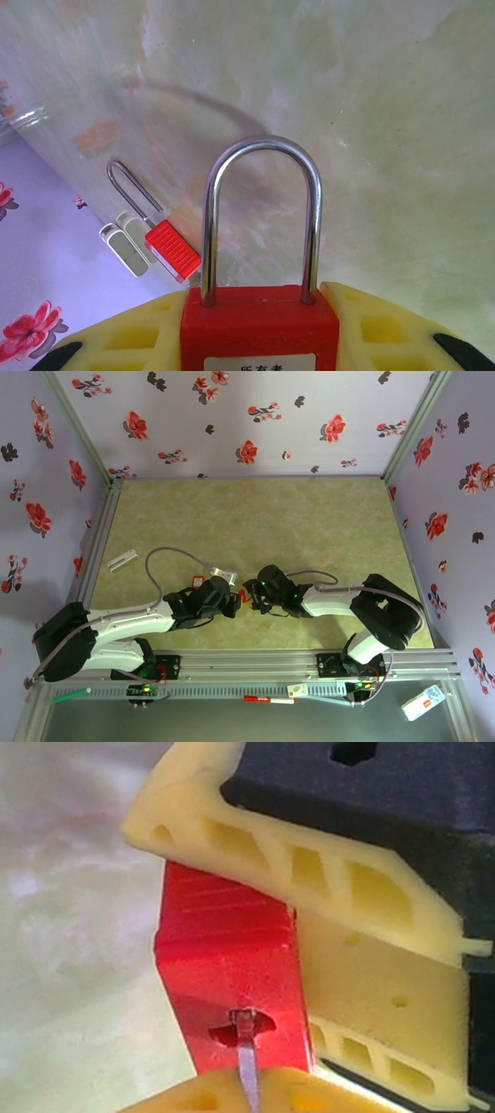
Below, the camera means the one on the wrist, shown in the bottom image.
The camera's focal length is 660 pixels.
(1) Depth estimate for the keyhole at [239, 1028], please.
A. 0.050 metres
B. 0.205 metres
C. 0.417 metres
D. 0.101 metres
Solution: D.
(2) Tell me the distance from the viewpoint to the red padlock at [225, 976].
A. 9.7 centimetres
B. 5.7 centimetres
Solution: A.
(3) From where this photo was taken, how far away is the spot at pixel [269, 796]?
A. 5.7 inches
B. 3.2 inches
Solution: B.
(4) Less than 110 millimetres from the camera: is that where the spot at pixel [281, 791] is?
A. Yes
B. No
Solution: A.
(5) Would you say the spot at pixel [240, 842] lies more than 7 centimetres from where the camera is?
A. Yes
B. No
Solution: A.
